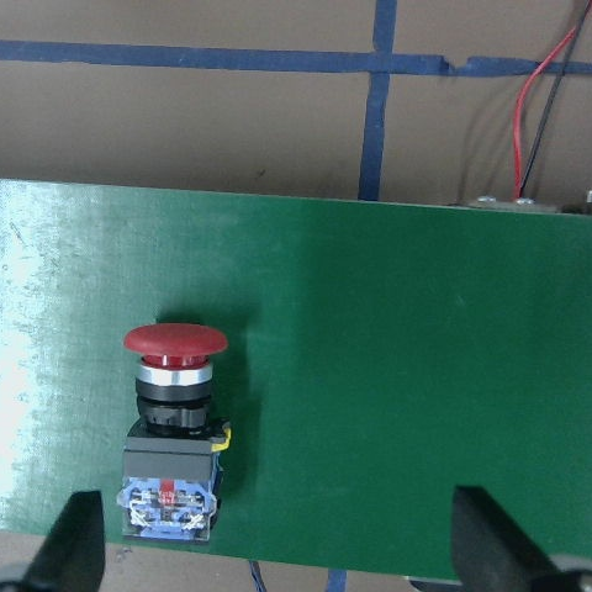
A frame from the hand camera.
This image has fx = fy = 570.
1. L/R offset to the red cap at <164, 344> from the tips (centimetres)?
Best guess: 3.7 cm left.
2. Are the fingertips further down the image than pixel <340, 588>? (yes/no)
No.
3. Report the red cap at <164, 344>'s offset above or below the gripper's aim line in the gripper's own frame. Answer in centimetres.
You'd move 3.4 cm up.
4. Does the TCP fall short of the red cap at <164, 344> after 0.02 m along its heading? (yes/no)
Yes.
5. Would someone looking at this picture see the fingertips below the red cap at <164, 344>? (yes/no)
Yes.
